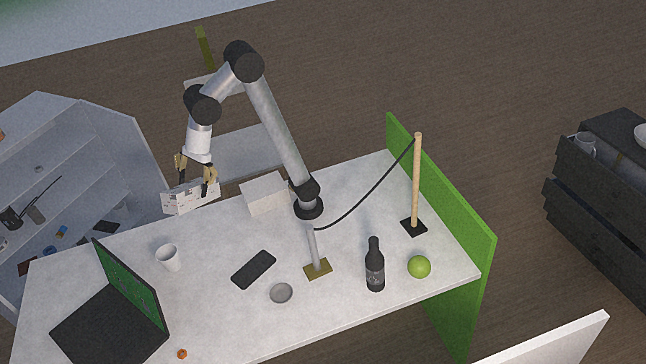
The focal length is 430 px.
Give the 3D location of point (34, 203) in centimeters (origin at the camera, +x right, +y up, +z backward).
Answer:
(-140.0, -10.3, -211.2)

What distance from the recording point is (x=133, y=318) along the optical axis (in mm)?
1419

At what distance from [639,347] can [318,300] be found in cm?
150.3

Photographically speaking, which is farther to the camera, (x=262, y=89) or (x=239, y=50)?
(x=262, y=89)

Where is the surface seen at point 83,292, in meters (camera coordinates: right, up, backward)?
(-0.846, -0.388, -1.534)

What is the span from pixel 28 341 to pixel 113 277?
32.7 cm

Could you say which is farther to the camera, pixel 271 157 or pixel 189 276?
pixel 271 157

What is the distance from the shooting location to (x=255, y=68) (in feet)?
3.898

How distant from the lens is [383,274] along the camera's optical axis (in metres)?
1.355

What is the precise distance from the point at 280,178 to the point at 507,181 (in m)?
1.611

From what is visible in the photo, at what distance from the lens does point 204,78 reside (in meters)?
2.308

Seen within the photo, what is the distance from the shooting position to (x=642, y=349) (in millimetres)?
1875

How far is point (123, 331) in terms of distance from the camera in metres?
1.390

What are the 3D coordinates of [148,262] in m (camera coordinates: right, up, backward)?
(-0.640, -0.296, -1.598)

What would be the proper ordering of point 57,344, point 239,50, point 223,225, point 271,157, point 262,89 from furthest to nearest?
point 271,157, point 223,225, point 57,344, point 262,89, point 239,50

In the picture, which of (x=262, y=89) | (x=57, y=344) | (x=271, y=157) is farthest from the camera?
(x=271, y=157)

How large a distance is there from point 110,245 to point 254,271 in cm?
61.6

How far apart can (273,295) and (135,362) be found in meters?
0.454

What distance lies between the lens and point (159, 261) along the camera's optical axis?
149.2 centimetres

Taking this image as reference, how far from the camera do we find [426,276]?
54.75 inches

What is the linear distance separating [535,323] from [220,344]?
1.471 m

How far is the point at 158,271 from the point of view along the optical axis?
1.564 meters

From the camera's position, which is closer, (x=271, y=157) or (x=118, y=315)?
(x=118, y=315)
